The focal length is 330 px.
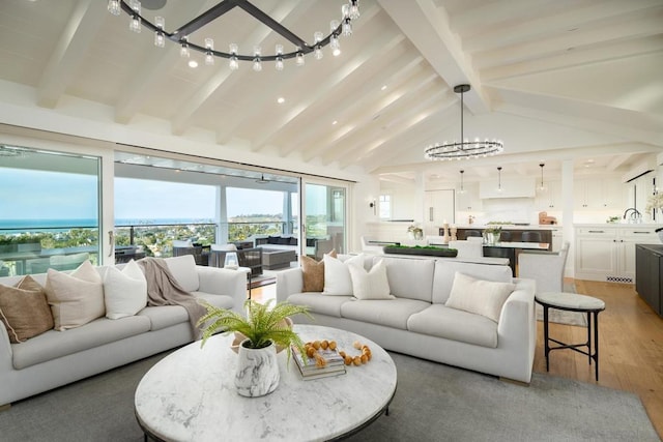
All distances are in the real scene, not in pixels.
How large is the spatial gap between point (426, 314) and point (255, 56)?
2.51 m

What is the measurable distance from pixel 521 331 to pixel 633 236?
18.1 feet

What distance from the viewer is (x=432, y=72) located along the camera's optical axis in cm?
540

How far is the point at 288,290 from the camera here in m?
3.83

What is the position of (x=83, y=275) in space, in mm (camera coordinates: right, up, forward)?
(-2175, -481, 2930)

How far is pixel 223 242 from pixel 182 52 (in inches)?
298

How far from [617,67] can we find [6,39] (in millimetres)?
7166

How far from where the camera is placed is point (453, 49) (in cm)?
418

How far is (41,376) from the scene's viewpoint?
2.37m

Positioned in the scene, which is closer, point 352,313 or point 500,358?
point 500,358

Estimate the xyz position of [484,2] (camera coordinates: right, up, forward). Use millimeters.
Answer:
(1659, 2373, 3629)

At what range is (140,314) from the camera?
9.89 ft

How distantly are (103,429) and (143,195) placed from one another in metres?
7.34

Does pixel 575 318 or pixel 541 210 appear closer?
pixel 575 318

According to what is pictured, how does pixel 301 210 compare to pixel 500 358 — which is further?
pixel 301 210

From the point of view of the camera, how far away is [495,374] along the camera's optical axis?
2578mm

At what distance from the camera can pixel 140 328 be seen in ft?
9.50

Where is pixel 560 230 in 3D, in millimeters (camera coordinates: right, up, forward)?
(5340, -217, 7777)

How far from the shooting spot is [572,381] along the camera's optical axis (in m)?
2.56

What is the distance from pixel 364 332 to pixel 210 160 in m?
3.48

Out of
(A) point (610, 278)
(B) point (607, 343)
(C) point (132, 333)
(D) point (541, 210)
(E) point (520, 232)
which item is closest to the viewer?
(C) point (132, 333)

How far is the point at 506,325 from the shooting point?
254 cm

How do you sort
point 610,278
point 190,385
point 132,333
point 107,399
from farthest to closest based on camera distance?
point 610,278 > point 132,333 > point 107,399 > point 190,385
